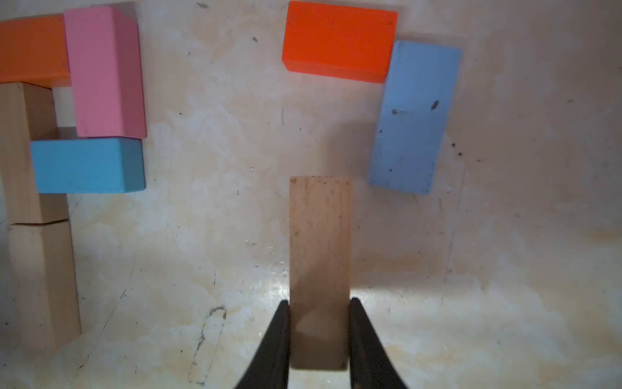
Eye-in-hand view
- What does the light blue block at x=422, y=76 measure across? I need it in meters. Roughly is fine. Return JSON.
- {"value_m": 0.03}
- Can you estimate how far the light blue block at x=422, y=76 is from the orange block at x=338, y=42? I need it in meters. Roughly is fine. Return JSON.
- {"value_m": 0.04}
